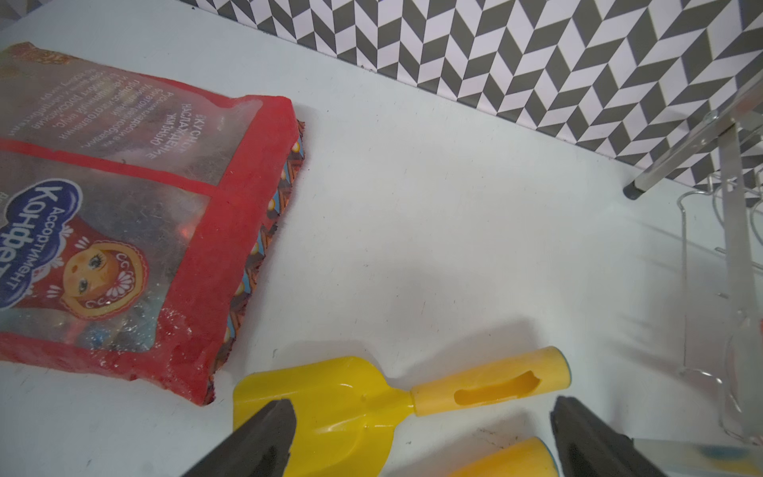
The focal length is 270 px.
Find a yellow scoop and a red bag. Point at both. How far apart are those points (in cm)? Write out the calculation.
Yellow scoop: pixel (343, 404), depth ≈ 16.5 cm
Red bag: pixel (239, 231), depth ≈ 17.6 cm
Offset across the image ≈ 12.3 cm
Depth offset = 17.6 − 16.5 = 1.1 cm
Straight-line distance = √(offset across the image² + depth offset²) = √(12.3² + 1.1²) = 12.3 cm
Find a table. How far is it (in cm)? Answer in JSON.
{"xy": [434, 206], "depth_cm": 25.8}
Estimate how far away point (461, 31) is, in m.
0.27
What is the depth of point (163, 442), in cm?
15.8
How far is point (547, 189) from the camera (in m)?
0.29
